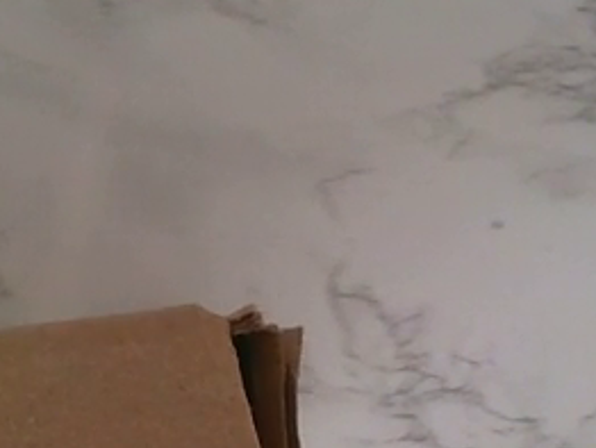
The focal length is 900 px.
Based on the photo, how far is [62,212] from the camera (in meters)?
0.259

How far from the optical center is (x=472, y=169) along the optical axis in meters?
0.274

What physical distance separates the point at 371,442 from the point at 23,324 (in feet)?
0.350

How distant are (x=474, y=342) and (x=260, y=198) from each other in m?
0.076

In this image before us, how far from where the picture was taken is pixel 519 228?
27.3 centimetres

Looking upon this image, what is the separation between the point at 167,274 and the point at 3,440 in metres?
0.173

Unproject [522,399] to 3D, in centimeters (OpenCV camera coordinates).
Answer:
(6.7, 5.3, 26.6)

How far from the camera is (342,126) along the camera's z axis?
271 millimetres

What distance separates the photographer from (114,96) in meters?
0.265

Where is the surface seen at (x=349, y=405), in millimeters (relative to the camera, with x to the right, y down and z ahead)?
(15, 54, 260)

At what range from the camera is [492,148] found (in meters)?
0.276

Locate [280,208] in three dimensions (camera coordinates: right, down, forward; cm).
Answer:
(-0.5, -0.4, 26.6)

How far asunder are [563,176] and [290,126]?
0.084 m

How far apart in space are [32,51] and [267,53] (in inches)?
2.67

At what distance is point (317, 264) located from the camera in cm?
26.5

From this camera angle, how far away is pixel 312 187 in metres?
0.268

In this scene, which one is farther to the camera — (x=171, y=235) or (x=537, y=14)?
(x=537, y=14)

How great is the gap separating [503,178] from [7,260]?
148mm

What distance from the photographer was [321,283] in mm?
264

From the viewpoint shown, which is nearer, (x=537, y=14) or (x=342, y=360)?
(x=342, y=360)

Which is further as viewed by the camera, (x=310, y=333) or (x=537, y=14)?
(x=537, y=14)
